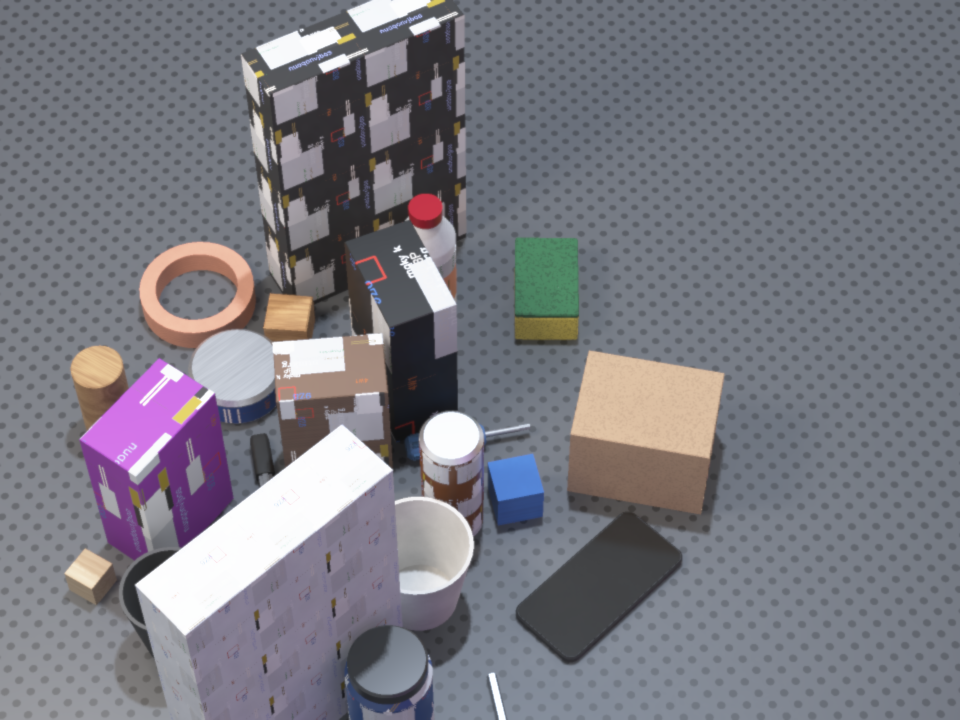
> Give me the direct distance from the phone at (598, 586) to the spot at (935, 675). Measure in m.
0.29 m
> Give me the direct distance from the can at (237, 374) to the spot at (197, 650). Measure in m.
0.46 m
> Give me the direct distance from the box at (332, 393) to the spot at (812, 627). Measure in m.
0.45 m
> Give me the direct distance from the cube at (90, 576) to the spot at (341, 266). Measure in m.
0.38 m
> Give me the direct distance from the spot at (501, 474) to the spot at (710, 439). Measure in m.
0.18 m
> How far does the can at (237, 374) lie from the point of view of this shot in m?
1.95 m
